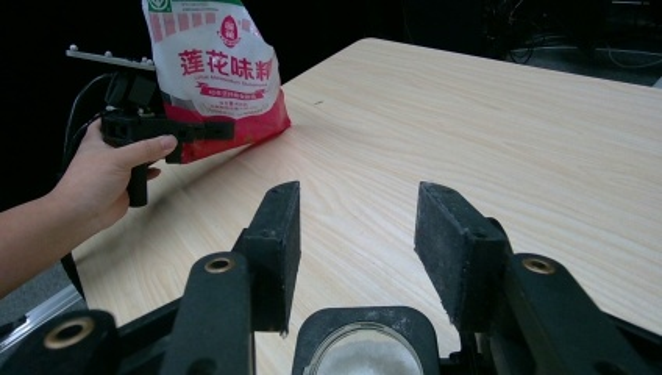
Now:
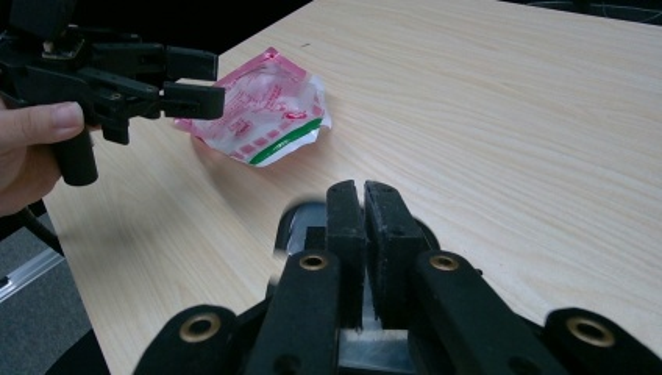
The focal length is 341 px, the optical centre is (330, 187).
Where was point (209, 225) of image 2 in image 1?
hidden
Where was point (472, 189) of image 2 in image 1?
hidden
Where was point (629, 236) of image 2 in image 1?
[637, 306]
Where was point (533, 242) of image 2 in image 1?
hidden
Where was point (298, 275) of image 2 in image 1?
on the gripper
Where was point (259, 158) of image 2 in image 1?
hidden
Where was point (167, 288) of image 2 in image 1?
hidden
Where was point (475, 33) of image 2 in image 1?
[479, 93]
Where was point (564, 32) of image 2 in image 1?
[564, 92]
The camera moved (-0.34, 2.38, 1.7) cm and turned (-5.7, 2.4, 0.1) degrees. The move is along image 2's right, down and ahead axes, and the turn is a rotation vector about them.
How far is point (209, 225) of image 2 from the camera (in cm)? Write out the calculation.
In image 1: hidden, so can't triangulate
Depth by eye ≈ 30.9 cm
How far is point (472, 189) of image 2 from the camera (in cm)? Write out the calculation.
In image 1: hidden, so can't triangulate
Depth by eye ≈ 27.9 cm
